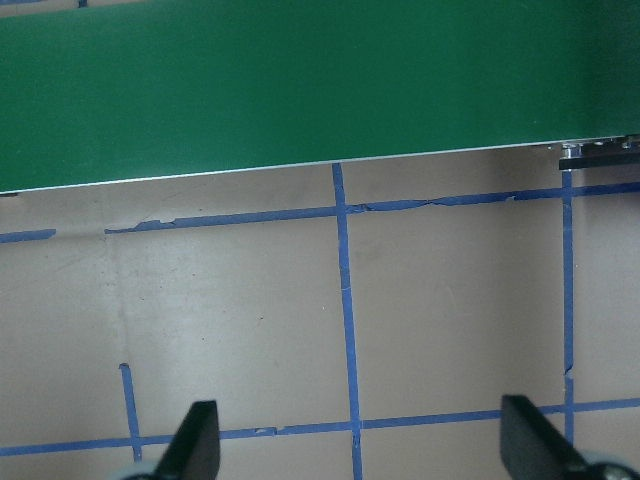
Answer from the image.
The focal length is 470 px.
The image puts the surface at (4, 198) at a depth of 484 mm.
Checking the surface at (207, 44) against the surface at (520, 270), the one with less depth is the surface at (207, 44).
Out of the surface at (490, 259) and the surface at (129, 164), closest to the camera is the surface at (129, 164).
